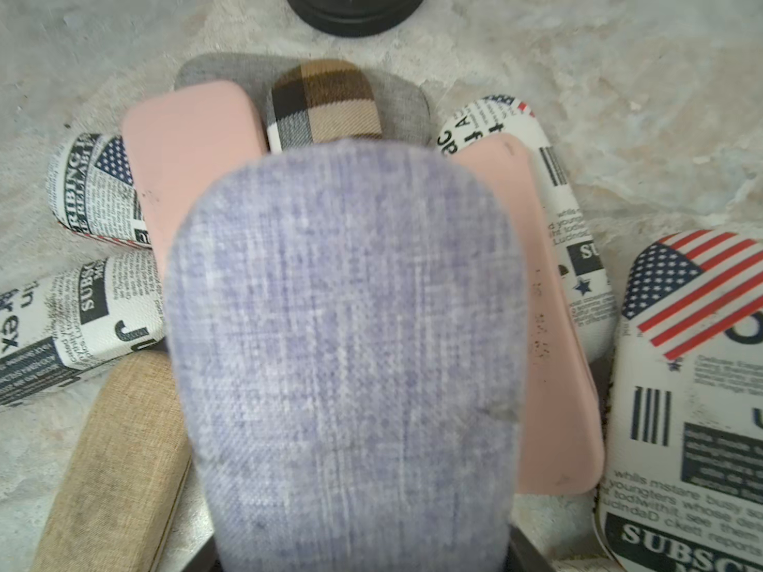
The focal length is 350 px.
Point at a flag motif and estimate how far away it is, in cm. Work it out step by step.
Location: (703, 277)
Edge pixels: (669, 236), (726, 329)
Span in the image = √((726 − 669)² + (329 − 236)²) = 109 px
Actual span ≈ 5.0 cm
Distance = focal length × actual span / span in the image = 350 × 5.0 / 109 = 16.1 cm
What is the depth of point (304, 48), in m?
0.26
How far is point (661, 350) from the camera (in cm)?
16.3
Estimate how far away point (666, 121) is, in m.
0.24
